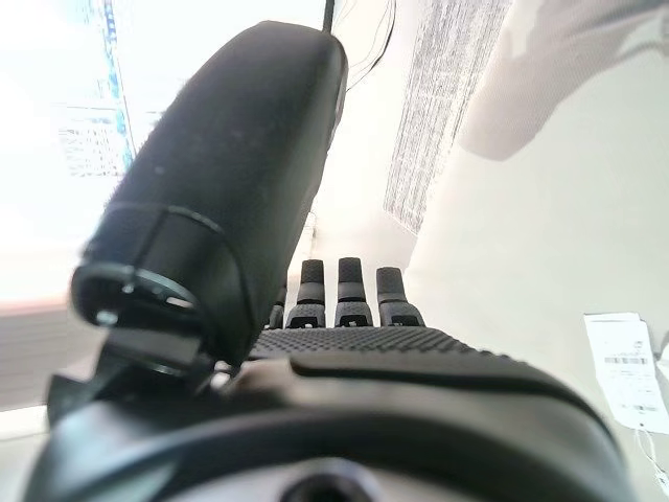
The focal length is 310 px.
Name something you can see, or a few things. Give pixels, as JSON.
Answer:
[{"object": "white tag", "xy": [624, 368]}]

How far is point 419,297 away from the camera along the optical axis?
67.0 centimetres

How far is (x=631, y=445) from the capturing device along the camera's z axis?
321 millimetres
